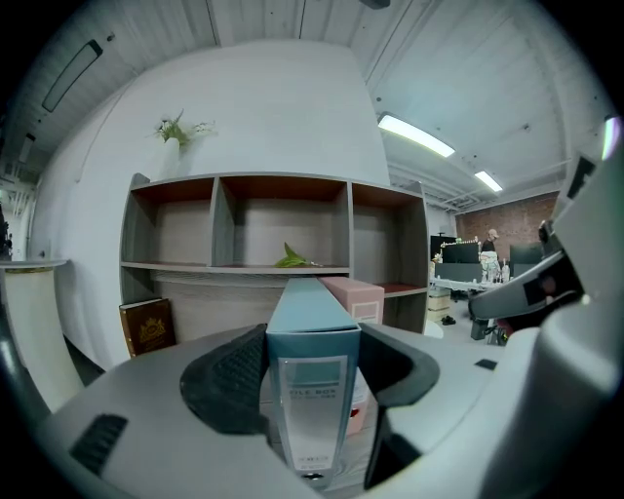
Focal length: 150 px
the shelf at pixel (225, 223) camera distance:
34.5 centimeters
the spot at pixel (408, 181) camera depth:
278.5 centimeters
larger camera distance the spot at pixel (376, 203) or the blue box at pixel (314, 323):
The spot at pixel (376, 203)
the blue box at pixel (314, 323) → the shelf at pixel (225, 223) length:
36.0 centimeters
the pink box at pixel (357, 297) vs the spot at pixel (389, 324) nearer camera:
The pink box at pixel (357, 297)
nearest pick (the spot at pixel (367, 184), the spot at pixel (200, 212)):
The spot at pixel (367, 184)
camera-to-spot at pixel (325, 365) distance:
7.4 centimeters
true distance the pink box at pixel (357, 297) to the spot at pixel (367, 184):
28.6 centimeters
